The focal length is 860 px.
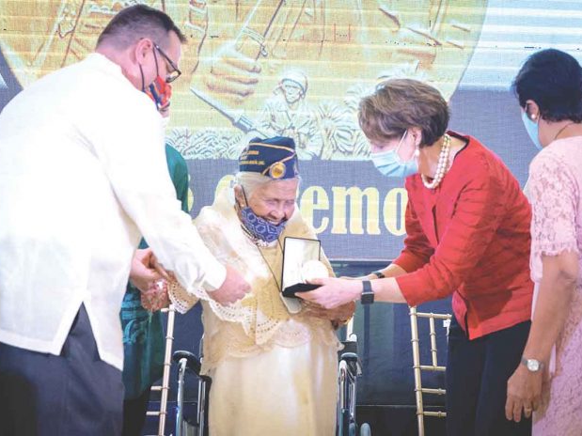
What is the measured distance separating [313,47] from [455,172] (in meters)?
1.89

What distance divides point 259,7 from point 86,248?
8.73 feet

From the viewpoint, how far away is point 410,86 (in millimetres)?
3153

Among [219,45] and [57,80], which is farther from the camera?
[219,45]

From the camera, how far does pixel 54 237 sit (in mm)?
2373

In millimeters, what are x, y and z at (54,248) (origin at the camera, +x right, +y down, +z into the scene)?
(-653, 84, 2373)

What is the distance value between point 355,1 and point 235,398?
246cm

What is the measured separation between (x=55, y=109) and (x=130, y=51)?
0.40 m

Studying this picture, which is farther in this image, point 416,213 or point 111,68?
point 416,213

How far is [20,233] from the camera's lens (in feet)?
7.76

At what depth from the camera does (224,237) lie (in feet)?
11.3

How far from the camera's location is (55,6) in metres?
4.68

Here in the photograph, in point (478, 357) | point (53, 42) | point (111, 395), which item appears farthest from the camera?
point (53, 42)

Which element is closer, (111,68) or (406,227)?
(111,68)

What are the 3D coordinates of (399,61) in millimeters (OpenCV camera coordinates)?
(600, -868, 4795)

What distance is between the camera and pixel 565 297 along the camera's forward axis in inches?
102

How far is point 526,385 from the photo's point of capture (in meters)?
2.70

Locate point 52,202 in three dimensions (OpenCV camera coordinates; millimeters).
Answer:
(-660, -43, 2381)

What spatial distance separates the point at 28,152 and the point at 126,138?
10.8 inches

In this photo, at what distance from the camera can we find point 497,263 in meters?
3.10

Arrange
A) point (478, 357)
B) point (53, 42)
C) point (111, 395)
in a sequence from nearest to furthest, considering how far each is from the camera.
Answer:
point (111, 395), point (478, 357), point (53, 42)

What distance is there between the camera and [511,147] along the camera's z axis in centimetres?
486

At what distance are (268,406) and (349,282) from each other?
0.57m
